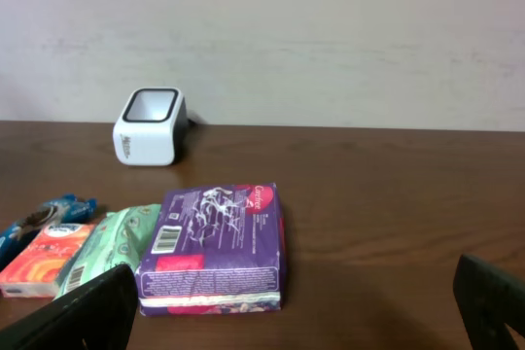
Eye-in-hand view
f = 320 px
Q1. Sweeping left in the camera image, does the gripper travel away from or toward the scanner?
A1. toward

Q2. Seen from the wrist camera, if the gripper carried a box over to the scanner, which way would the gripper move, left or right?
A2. left

